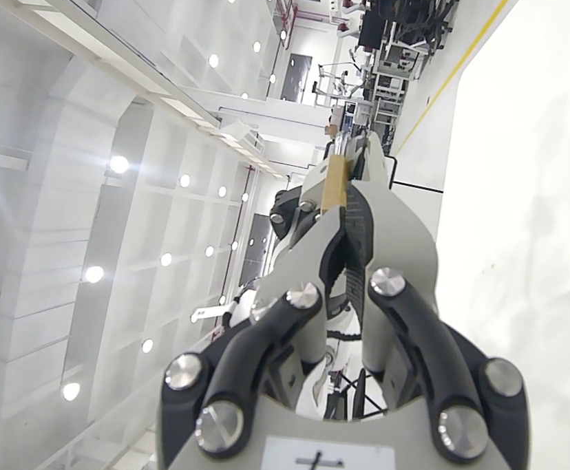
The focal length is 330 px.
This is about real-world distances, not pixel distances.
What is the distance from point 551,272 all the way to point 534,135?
140mm

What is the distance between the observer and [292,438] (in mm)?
66

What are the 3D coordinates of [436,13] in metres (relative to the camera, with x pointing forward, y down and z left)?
(3.544, -2.745, -1.854)

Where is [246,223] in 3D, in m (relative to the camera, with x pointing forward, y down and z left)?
(6.737, -0.266, 0.756)

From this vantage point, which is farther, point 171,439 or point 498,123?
point 498,123

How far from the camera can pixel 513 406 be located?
2.49 inches

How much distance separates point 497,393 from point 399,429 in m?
0.022

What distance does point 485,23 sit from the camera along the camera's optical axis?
7.612 feet

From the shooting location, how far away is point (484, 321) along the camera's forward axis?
35.2 cm

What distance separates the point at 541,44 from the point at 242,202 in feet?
21.577

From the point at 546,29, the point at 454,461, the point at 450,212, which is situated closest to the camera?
the point at 454,461

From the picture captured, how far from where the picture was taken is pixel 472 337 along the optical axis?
376 mm

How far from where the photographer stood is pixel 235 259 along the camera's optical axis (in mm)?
6763

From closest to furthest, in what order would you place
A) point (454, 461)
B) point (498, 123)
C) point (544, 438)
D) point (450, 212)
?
1. point (454, 461)
2. point (544, 438)
3. point (498, 123)
4. point (450, 212)

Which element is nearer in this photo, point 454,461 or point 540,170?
point 454,461

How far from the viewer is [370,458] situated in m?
0.064

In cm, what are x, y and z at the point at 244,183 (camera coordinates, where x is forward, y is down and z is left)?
(672.6, -108.9, 81.0)

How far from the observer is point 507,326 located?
0.986ft

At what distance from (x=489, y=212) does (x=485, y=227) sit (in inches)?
0.75

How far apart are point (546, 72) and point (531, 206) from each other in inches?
5.26

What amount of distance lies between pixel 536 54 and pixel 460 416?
394 millimetres

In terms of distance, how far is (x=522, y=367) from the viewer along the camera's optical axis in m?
0.269
